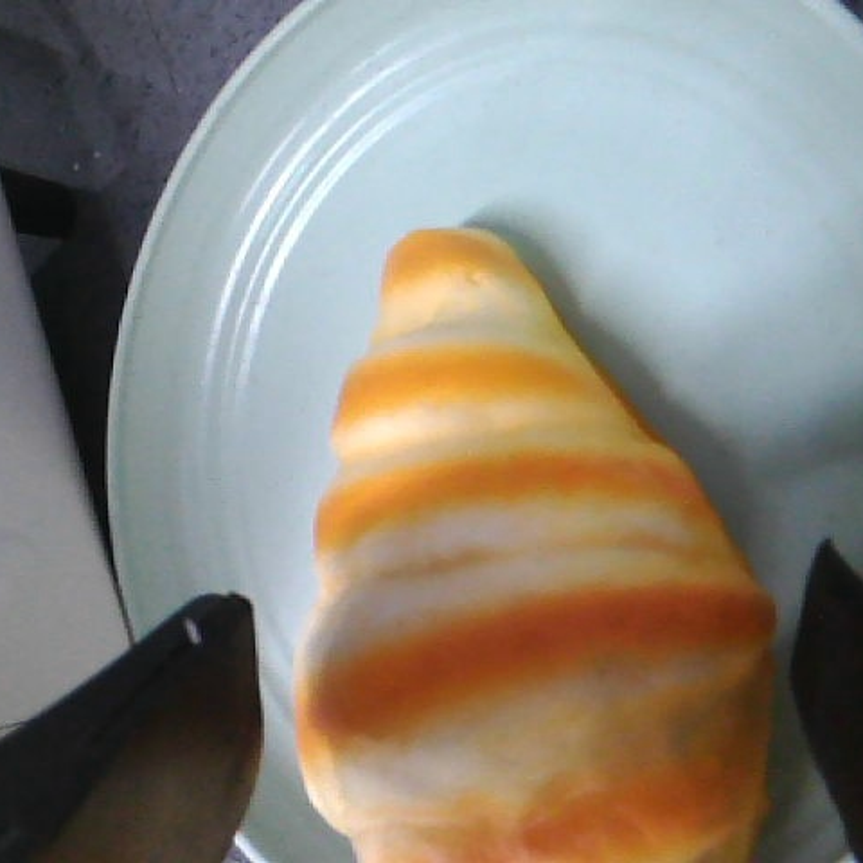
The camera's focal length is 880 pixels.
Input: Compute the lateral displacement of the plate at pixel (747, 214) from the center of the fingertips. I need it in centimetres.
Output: 4.0 cm right.
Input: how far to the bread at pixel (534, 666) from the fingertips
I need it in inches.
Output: 0.1 in.
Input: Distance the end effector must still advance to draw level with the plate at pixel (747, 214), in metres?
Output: 0.063 m.
